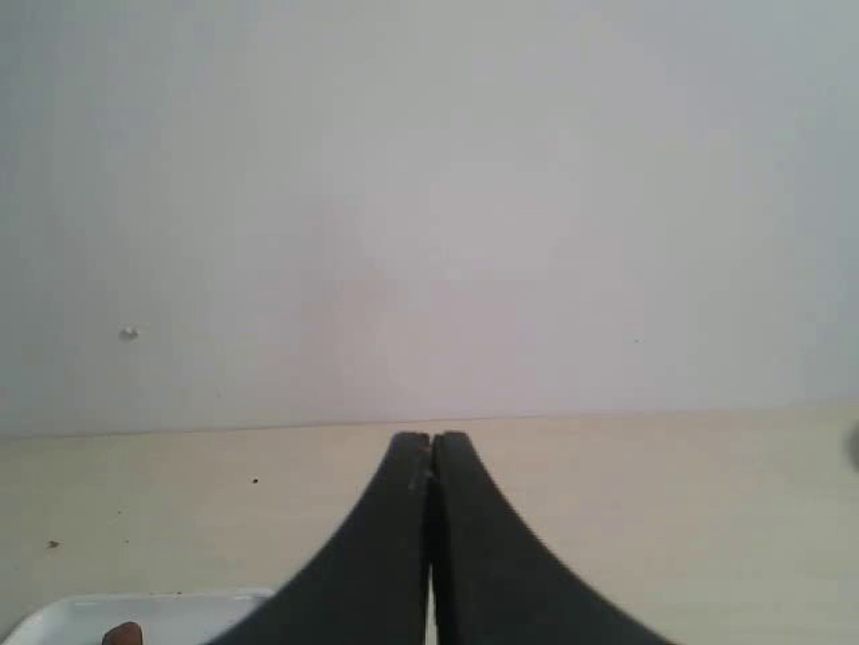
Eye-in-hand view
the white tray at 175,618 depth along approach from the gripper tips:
26 cm
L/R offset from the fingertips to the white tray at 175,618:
left by 17 cm
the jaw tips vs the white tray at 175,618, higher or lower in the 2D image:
higher
